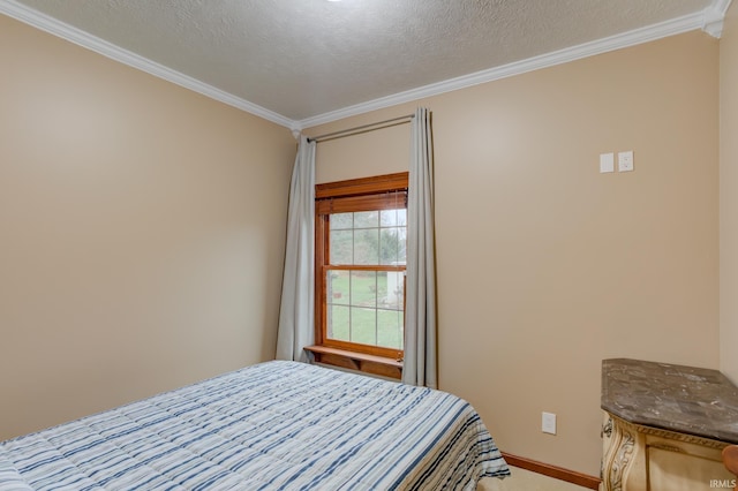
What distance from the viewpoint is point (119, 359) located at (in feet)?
7.43

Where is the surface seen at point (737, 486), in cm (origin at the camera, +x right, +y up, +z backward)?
(84, -55, -84)

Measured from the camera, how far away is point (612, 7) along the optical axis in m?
1.86

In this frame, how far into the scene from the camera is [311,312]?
10.9ft

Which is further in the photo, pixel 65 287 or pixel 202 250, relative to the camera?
pixel 202 250

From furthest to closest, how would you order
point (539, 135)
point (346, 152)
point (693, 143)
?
1. point (346, 152)
2. point (539, 135)
3. point (693, 143)

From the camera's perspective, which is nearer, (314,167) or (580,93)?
(580,93)

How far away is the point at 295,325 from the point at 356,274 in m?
0.68

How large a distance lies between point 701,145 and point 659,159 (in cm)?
18

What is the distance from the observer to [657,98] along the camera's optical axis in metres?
2.03

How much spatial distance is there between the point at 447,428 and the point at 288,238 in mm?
2162

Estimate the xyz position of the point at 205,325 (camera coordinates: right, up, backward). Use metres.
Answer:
(-1.21, -0.59, -2.74)

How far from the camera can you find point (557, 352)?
2.26 metres

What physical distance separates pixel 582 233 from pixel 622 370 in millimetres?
787

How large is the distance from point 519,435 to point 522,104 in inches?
84.7

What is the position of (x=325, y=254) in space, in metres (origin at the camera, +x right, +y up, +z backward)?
(-0.40, -0.08, -3.42)

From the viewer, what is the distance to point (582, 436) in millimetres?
2176

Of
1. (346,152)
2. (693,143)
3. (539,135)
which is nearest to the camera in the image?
(693,143)

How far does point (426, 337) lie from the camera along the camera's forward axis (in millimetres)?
2615

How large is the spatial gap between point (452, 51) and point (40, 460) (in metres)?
2.73

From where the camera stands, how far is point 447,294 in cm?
265

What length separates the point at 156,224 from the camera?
8.09 ft

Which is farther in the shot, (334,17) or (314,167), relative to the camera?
(314,167)
